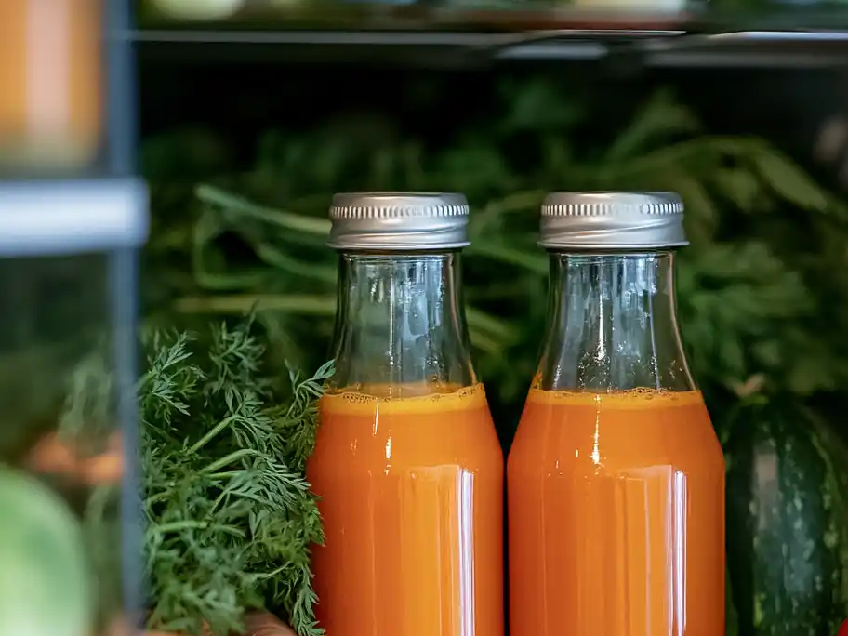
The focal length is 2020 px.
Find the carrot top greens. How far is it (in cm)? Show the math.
Pixel: (221, 478)
Opposite edges: (195, 330), (244, 627)
Size in pixels = sqrt((244 - 195)**2 + (627 - 330)**2) = 301 px
Real size ~ 9.1 cm
Distance from the camera = focal length * real size / size in pixels = 2020 * 9.1 / 301 = 61.1 cm
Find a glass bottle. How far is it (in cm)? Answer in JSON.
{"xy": [617, 559], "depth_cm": 61.0}
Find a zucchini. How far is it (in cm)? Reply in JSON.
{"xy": [793, 547], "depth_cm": 67.9}
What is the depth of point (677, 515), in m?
0.614
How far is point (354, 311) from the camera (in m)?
0.622
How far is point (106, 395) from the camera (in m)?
0.520
